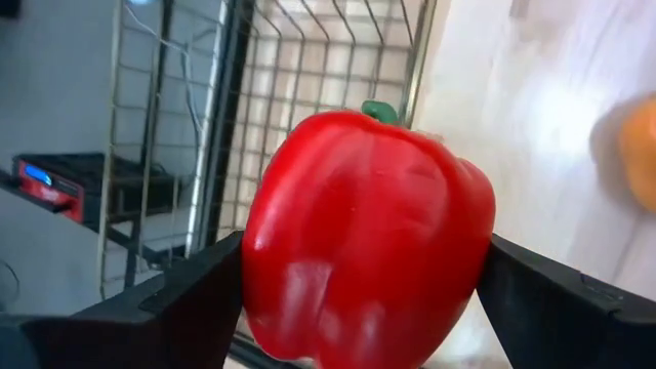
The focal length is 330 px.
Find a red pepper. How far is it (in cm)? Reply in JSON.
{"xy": [367, 241], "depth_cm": 8.4}
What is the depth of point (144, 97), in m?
1.508
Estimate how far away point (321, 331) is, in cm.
8.9
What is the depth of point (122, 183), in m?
1.205
